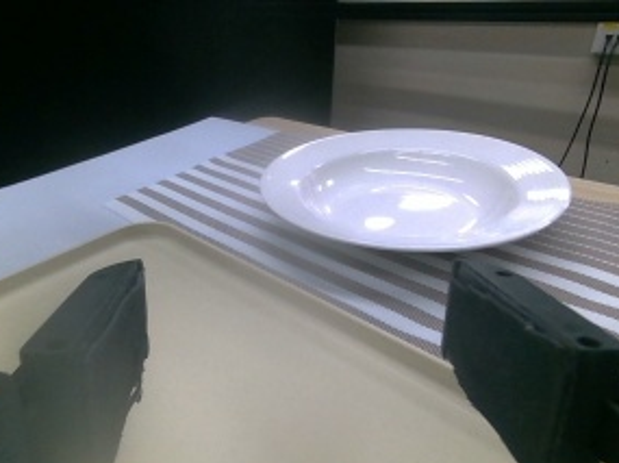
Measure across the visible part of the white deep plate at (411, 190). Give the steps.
Actual size ≈ 20.2 cm
Opposite edges: (261, 191), (570, 191)
Size in the image = 570 - 261 = 309 px
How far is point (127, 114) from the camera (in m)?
0.856
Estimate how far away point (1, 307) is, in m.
0.303
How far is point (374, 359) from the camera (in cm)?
23.4
